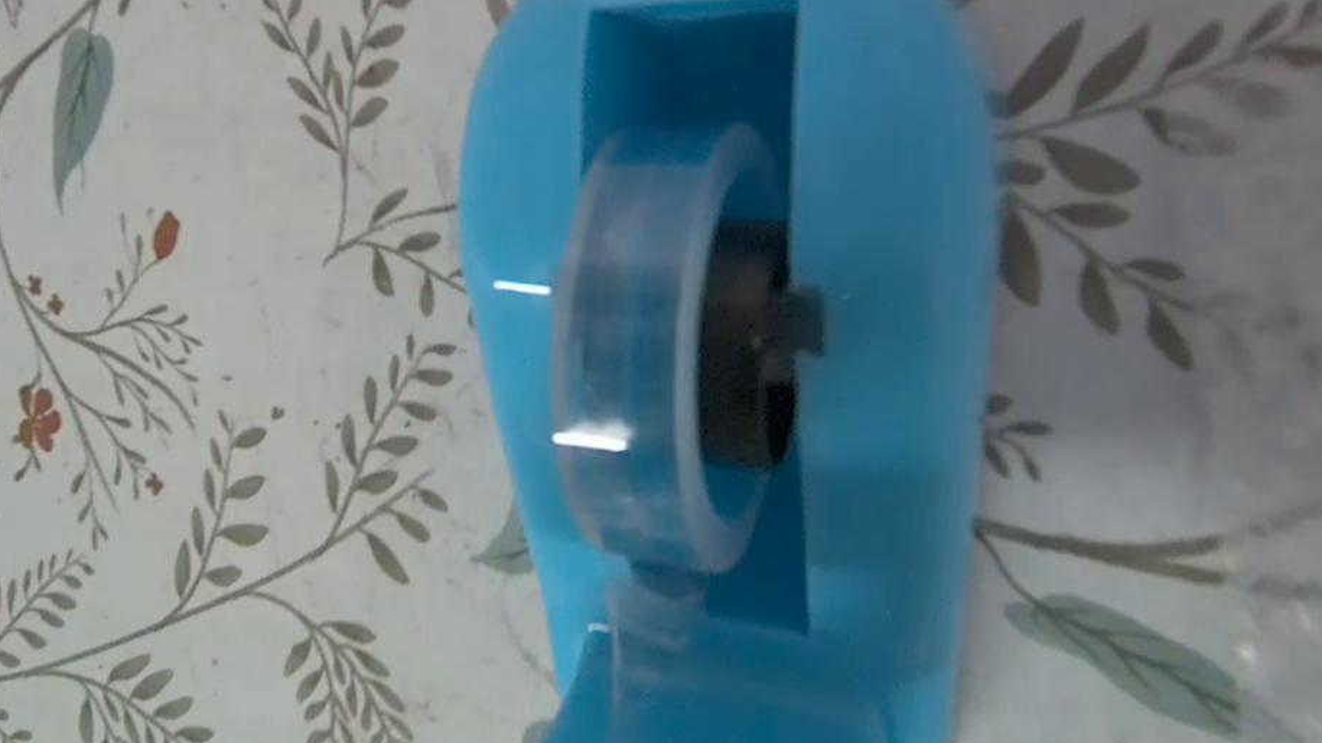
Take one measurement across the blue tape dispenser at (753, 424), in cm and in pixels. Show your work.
True span ≈ 5.1 cm
Opposite edges: (498, 424), (977, 424)
Apparent span = 977 − 498 = 479 px
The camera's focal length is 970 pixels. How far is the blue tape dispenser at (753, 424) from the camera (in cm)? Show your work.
Depth = focal length × true span / apparent span = 970 × 5.1 / 479 = 10.3 cm
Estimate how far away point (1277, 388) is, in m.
0.111
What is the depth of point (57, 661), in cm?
20.2
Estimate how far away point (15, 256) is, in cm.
19.8
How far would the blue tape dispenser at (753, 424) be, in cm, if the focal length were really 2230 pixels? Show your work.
Depth = focal length × true span / apparent span = 2230 × 5.1 / 479 = 23.7 cm
